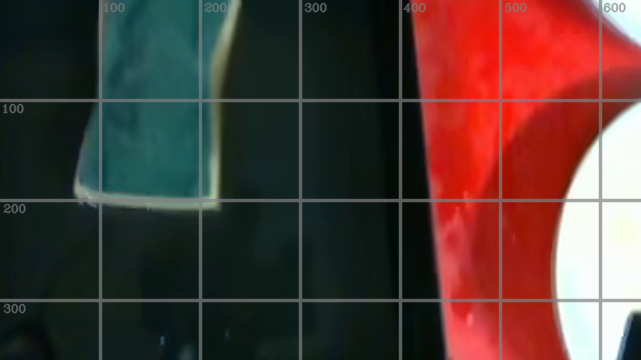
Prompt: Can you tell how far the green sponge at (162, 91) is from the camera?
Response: 24.6 cm.

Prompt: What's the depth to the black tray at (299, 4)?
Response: 28.3 cm.

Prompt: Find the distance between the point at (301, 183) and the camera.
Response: 28.0 cm.

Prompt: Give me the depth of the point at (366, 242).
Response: 28.3 cm.

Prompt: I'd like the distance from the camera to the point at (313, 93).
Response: 28.2 cm.

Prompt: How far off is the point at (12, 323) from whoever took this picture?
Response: 26.1 cm.

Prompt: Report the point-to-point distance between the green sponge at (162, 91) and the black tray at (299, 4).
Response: 7.7 cm.

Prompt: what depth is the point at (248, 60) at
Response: 27.9 cm.

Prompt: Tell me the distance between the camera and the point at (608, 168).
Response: 29.2 cm.

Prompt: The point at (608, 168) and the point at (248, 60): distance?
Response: 17.2 cm.

